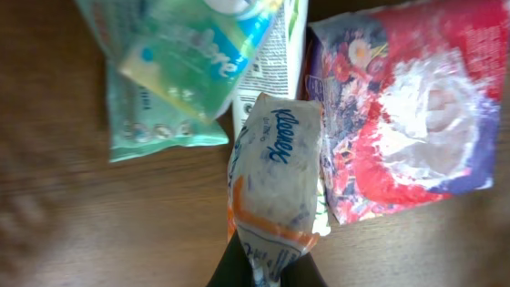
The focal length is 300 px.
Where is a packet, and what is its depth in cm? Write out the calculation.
Pixel: (209, 19)
Opposite edges: (155, 4), (252, 58)
Span in the image = √((252 - 155)² + (58 - 4)²) = 111 px
Actual span ≈ 4.9 cm
Depth = focal length · actual span / span in the image = 300 · 4.9 / 111 = 13.2 cm
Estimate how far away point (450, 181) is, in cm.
19.6
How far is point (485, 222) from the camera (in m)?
0.292
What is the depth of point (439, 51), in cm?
16.3
